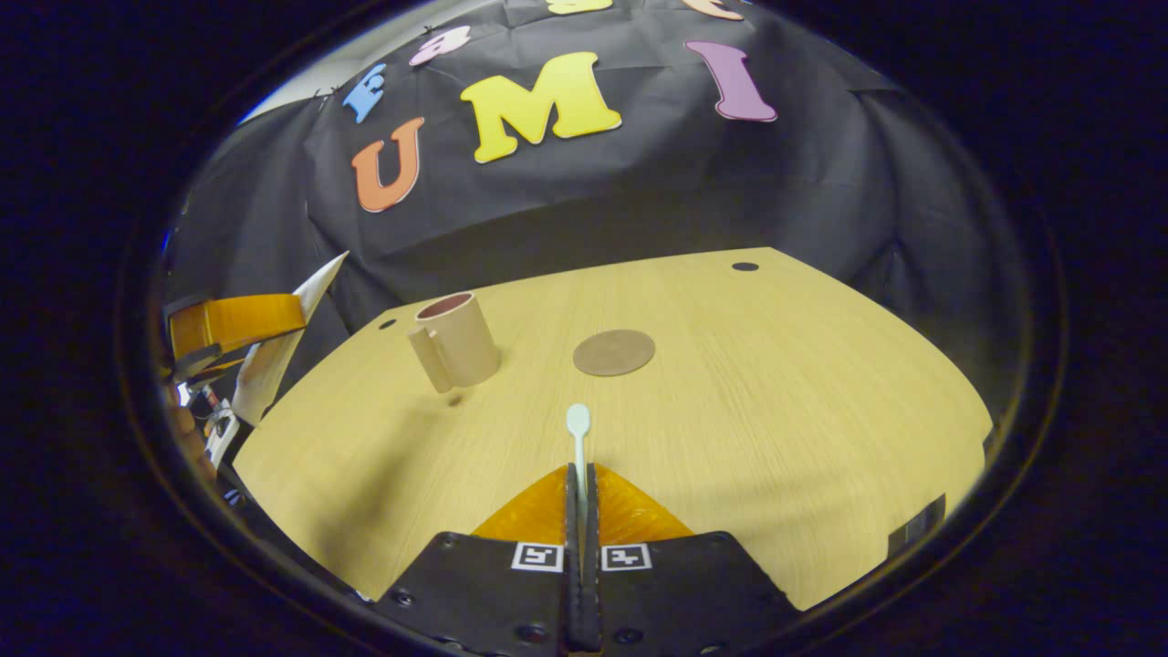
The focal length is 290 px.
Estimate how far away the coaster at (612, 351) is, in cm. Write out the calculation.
Physical span ≈ 8.8 cm
Edge pixels: (573, 356), (654, 349)
Span in pixels = √((654 − 573)² + (356 − 349)²) = 81 px
Distance from the camera = focal length × physical span ÷ span in pixels = 290 × 8.8 ÷ 81 = 31.5 cm
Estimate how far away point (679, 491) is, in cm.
14.8
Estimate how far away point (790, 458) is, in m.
0.142
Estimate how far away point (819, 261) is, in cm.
51.0
